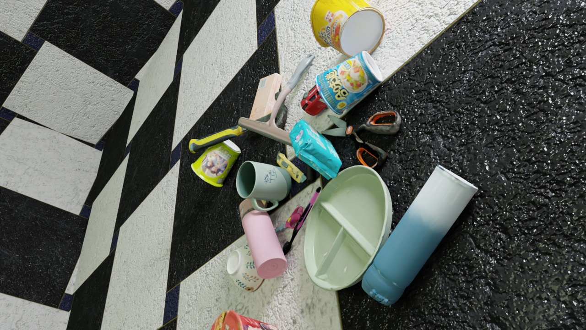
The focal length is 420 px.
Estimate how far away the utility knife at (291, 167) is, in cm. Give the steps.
Edge pixels: (277, 155), (304, 181)
Real size parallel to the image plane ≈ 8.9 cm
Size in the image = √((304 − 277)² + (181 − 155)²) = 37 px
Depth = focal length × real size / size in the image = 420 × 8.9 / 37 = 101.0 cm
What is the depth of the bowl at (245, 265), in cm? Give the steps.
Edge pixels: (234, 250), (252, 291)
Real size parallel to the image plane ≈ 10.4 cm
Size in the image = √((252 − 234)² + (291 − 250)²) = 45 px
Depth = focal length × real size / size in the image = 420 × 10.4 / 45 = 97.1 cm
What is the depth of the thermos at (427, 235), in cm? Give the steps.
Edge pixels: (458, 175), (374, 299)
Real size parallel to the image plane ≈ 21.9 cm
Size in the image = √((458 − 374)² + (299 − 175)²) = 150 px
Depth = focal length × real size / size in the image = 420 × 21.9 / 150 = 61.3 cm
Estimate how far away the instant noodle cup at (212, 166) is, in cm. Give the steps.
Edge pixels: (229, 139), (206, 182)
Real size parallel to the image plane ≈ 14.3 cm
Size in the image = √((229 − 206)² + (182 − 139)²) = 49 px
Depth = focal length × real size / size in the image = 420 × 14.3 / 49 = 122.6 cm
